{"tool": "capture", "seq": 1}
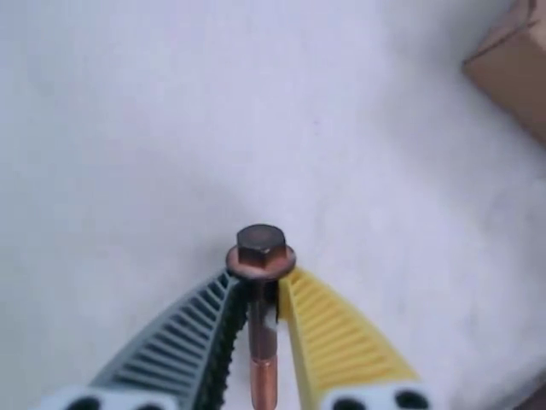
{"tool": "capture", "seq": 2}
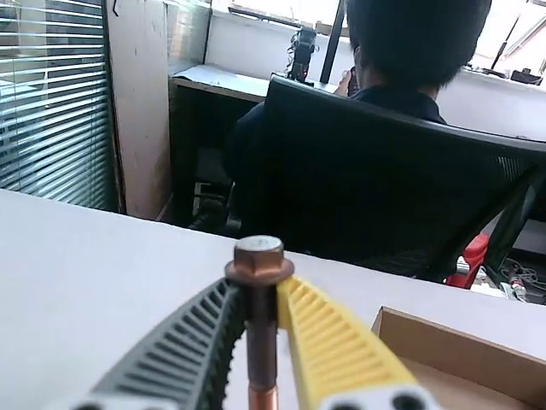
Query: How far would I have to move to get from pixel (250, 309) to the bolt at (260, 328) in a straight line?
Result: 7 mm
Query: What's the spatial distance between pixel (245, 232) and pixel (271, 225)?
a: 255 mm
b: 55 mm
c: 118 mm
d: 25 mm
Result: b: 55 mm
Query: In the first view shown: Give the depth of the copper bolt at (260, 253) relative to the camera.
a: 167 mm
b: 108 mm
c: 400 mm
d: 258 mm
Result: b: 108 mm
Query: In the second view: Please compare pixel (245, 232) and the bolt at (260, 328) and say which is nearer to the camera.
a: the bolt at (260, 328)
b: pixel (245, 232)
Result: a: the bolt at (260, 328)
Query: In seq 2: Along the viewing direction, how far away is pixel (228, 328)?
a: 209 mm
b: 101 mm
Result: b: 101 mm
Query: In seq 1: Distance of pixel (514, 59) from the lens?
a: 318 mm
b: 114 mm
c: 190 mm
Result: b: 114 mm
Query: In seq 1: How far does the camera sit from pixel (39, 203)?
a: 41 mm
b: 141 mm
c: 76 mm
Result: b: 141 mm
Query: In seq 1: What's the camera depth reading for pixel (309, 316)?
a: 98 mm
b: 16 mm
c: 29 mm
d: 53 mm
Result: a: 98 mm
